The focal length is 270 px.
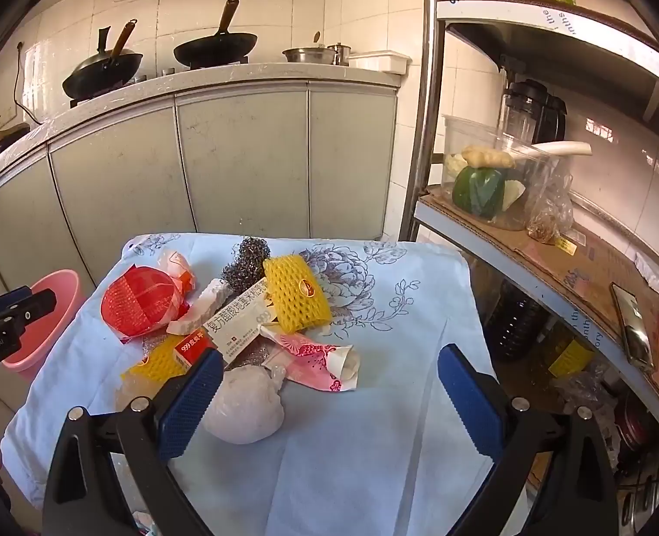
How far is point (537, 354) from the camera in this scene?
55.2cm

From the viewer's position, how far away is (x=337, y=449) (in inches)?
6.54

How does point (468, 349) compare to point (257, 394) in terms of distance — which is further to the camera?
point (468, 349)

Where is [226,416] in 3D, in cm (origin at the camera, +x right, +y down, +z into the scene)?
(-6.7, 9.6, 14.5)

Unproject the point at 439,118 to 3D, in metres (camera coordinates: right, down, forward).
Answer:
(0.370, -0.502, 0.739)

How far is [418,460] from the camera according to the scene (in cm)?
15.4

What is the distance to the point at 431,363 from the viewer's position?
8.95 inches

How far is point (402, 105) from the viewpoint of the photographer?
84.8 cm

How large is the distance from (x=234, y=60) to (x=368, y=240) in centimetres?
95.1

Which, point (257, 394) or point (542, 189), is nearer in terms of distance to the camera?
point (257, 394)

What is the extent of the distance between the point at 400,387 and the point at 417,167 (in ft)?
1.266

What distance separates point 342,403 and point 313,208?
81.3 centimetres

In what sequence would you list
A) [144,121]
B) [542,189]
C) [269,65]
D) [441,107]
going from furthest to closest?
[441,107]
[269,65]
[144,121]
[542,189]

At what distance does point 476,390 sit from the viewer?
0.238ft

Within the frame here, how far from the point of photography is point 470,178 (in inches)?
14.62

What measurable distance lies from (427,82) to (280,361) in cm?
46.8

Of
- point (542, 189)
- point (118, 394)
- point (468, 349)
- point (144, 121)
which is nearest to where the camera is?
point (118, 394)

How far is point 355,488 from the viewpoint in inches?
5.51

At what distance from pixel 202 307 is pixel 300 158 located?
677 millimetres

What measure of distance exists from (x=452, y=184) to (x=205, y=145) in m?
0.623

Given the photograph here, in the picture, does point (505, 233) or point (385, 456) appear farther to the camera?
point (505, 233)

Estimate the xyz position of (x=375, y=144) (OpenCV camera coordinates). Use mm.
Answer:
(176, -469, 929)

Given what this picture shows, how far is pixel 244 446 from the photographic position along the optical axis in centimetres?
16.3
